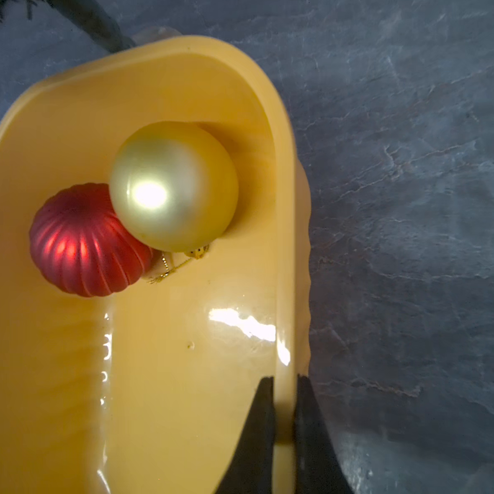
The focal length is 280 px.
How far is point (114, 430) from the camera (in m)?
0.173
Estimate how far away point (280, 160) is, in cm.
9.0
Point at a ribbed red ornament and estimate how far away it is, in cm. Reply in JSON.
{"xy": [89, 257], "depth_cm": 13.8}
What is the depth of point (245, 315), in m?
0.152
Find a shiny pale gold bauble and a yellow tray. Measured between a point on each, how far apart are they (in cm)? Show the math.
Shiny pale gold bauble: pixel (173, 177), depth ~ 12.2 cm
Yellow tray: pixel (108, 390), depth ~ 17.8 cm
Gap in the image plane ~ 13.1 cm
Depth gap = 17.8 - 12.2 = 5.6 cm
Distance = sqrt(gap in the image plane**2 + depth gap**2) = sqrt(13.1**2 + 5.6**2) = 14.2 cm
